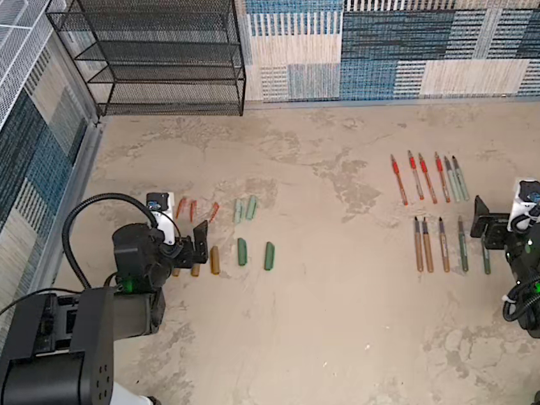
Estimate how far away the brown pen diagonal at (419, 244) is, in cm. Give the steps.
Endpoints: (417, 216), (421, 271)
Real span ≈ 11.4 cm
Span in pixels = √((421 - 417)² + (271 - 216)²) = 55 px
Focal length ≈ 480 px
Depth = focal length · real span / span in pixels = 480 · 11.4 / 55 = 99.5 cm
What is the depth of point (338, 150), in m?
1.135
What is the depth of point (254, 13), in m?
1.069
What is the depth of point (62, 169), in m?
1.121
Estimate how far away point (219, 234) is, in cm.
99.9
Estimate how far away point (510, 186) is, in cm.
107.3
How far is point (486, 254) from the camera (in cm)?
95.3
